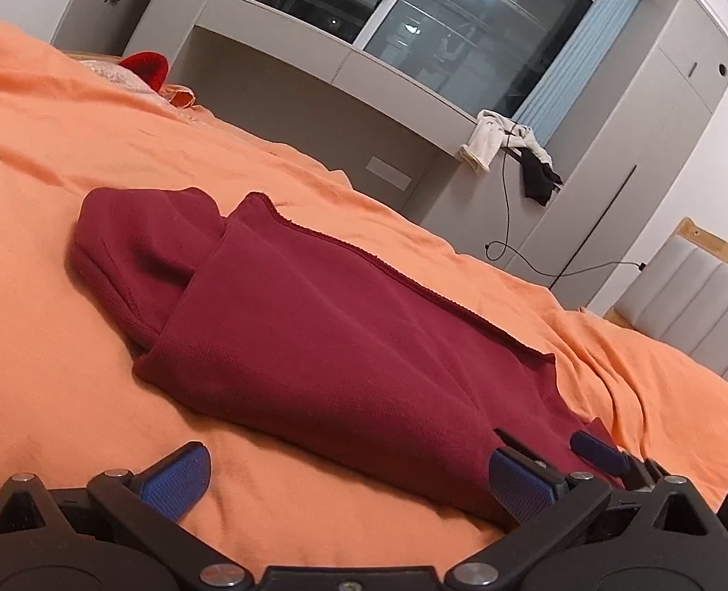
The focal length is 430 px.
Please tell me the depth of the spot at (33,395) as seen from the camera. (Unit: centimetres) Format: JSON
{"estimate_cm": 10.9}
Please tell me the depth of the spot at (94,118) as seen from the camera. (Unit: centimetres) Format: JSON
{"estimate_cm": 39.6}
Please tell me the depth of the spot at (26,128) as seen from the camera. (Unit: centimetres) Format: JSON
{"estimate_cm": 27.2}
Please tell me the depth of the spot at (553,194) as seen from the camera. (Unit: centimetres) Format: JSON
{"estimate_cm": 191.0}
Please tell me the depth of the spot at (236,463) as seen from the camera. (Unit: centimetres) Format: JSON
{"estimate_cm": 14.2}
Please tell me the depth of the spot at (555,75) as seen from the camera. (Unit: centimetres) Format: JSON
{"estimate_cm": 205.1}
